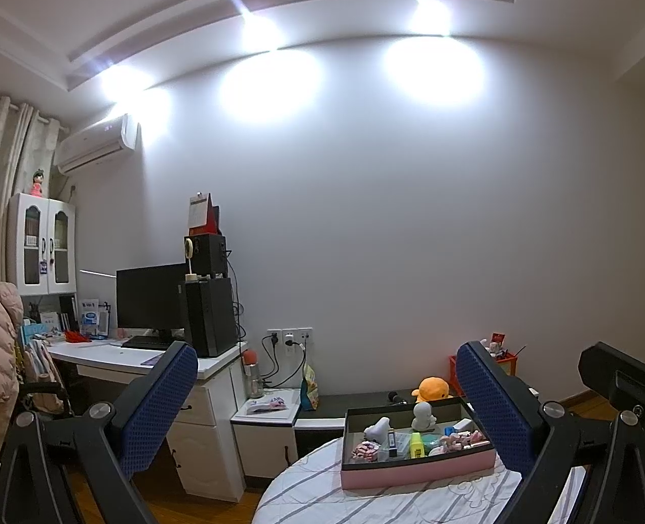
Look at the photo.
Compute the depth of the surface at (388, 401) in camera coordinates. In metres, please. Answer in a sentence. By my estimate, the surface at (388, 401) is 1.43 metres from the camera.
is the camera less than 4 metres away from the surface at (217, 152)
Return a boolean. true
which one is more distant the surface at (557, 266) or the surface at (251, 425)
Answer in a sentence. Comparing the surface at (557, 266) with the surface at (251, 425), the object at greater depth is the surface at (557, 266).
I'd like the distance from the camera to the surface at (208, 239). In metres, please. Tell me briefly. The surface at (208, 239) sits 1.43 metres from the camera.
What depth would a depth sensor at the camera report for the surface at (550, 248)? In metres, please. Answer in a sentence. Along the camera's viewing axis, the surface at (550, 248) is 1.51 metres out.
